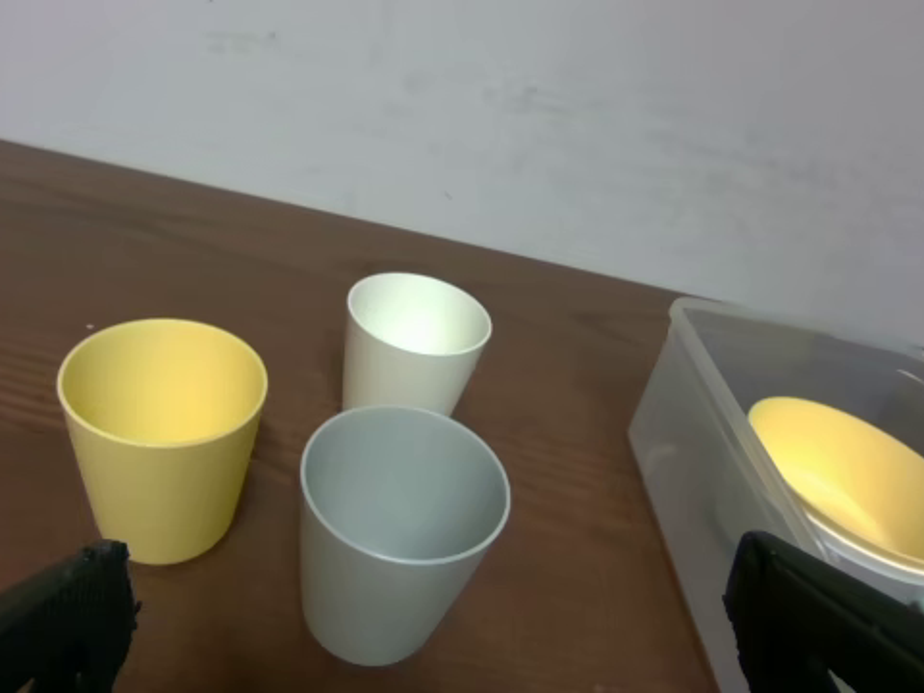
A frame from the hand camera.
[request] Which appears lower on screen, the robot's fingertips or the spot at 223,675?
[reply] The spot at 223,675 is lower in the image.
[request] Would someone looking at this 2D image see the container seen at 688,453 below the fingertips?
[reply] No.
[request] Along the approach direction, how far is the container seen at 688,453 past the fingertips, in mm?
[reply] The forward distance from the fingertips along the gripper's pointing direction to the container seen at 688,453 is 193 millimeters.
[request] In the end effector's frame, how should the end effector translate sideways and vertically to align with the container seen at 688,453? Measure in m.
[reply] Aligning the claw with the container seen at 688,453 in the tool frame takes 0.139 meters to the right and 0.117 meters down.
